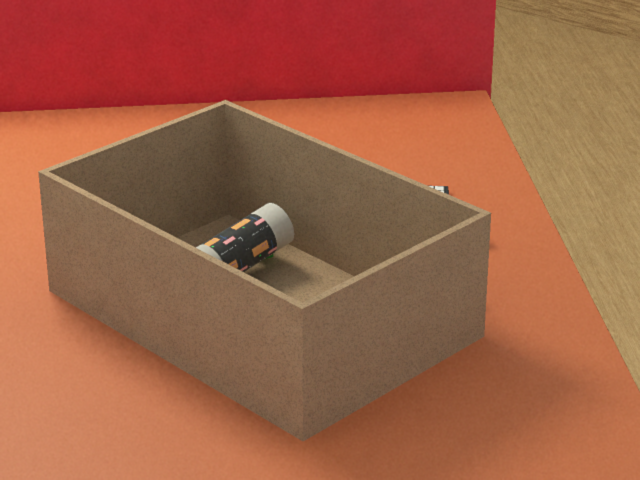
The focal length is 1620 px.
> Tell me how far into the scene pixel (226, 134) sits, measured from the camera. Tell me briefly.
2.84m, roughly.
> Check: pixel (399, 260) nearer than 4m to camera?
Yes
> 4m: is pixel (455, 188) farther than that from the camera?
No
> how about pixel (329, 221), is it farther than 6.5m from the camera
No
